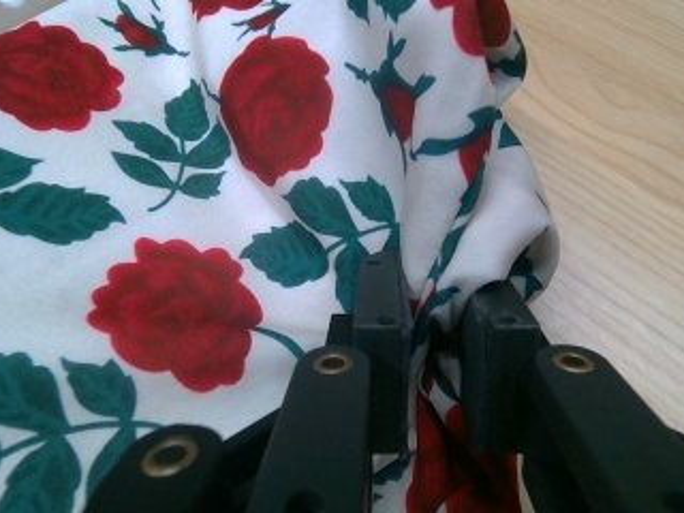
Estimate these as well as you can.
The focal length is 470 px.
- range to pixel (599, 287) (centimetres): 10.8
- camera range to the cloth at (178, 214) (centimetres): 12.3
- viewer distance to pixel (437, 479) (centimetres): 8.2
- camera distance pixel (586, 105) minus pixel (614, 358) (centimetres): 3.1
- straight-line distance the cloth at (178, 214) to pixel (311, 114) (centimetres): 4.3
- depth of pixel (73, 227) (centimetres): 12.1
- est. distance pixel (614, 358) to pixel (599, 287) (centimetres): 1.7
